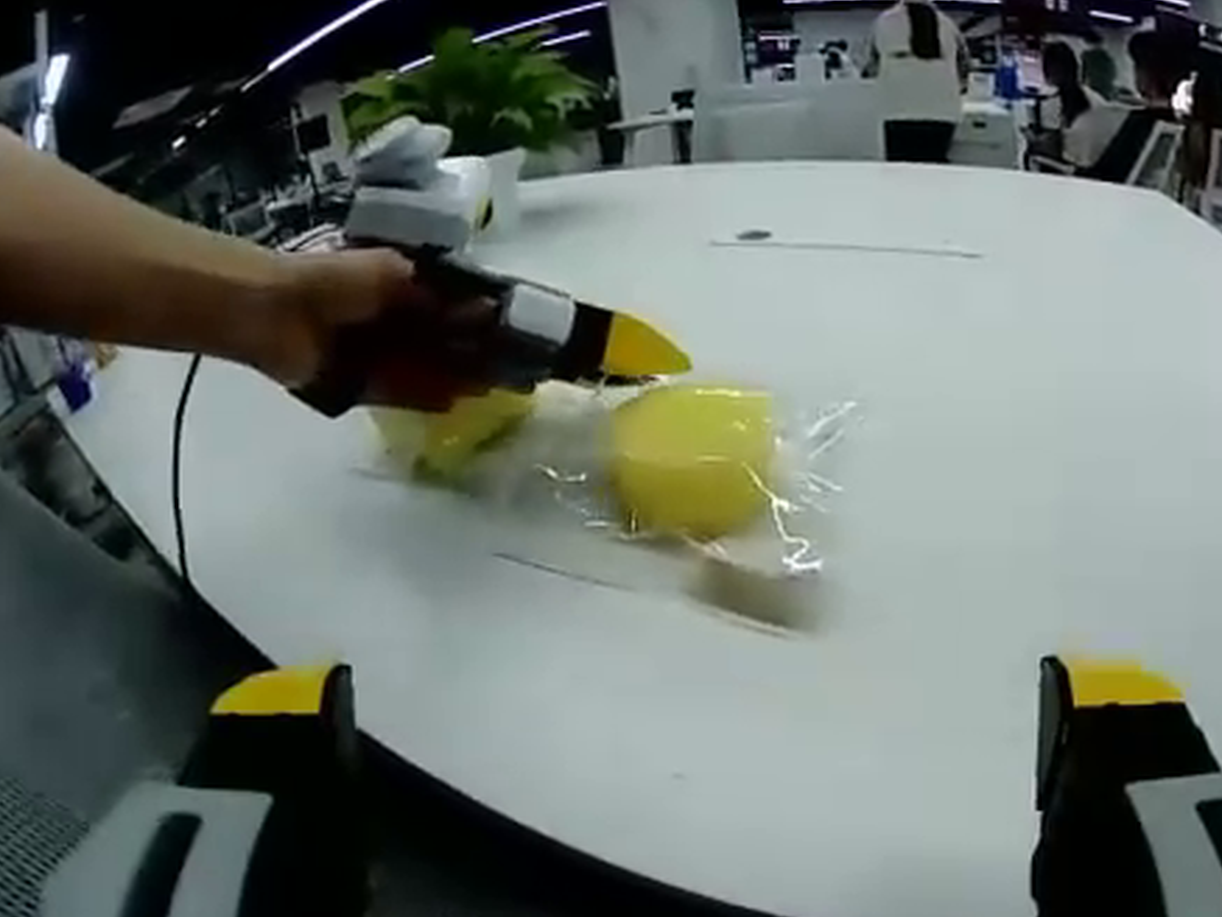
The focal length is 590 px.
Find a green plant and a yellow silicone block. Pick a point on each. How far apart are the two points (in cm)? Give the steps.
Green plant: pixel (504, 96), depth: about 71.4 cm
Yellow silicone block: pixel (689, 445), depth: about 24.7 cm
Gap across the image: about 53.1 cm
Depth gap = 71.4 - 24.7 = 46.7 cm
Total distance = sqrt(gap across the image^2 + depth gap^2) = sqrt(53.1^2 + 46.7^2) = 70.7 cm
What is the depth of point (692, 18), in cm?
448.6
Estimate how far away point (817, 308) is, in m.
0.449
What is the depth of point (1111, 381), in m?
0.316
